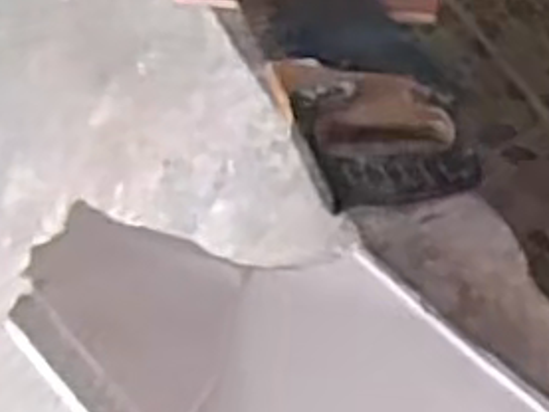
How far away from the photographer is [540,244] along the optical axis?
4.651ft

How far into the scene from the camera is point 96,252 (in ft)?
2.731

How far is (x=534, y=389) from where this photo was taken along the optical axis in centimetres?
77.0

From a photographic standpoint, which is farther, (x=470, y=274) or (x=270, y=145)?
(x=270, y=145)

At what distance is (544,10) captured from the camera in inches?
64.43

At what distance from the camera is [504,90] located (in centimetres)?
155.5

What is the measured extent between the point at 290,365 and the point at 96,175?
1.123 ft

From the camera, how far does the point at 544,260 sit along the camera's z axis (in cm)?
140.0

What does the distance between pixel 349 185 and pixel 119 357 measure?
0.193 metres

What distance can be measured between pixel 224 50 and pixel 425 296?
289 mm

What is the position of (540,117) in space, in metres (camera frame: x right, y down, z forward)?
(0.320, -0.106, 1.524)

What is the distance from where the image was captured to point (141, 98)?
3.431 feet

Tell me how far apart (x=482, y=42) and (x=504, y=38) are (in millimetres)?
29

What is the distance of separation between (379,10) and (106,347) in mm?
372

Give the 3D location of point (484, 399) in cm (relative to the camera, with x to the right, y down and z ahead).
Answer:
(12.6, 11.6, 76.7)

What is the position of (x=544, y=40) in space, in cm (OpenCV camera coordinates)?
(34.2, -21.0, 160.0)

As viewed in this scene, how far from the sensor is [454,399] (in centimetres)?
77.1

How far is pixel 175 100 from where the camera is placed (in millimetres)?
1020

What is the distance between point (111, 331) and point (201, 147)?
228 mm

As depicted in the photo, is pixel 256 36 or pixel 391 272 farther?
pixel 256 36
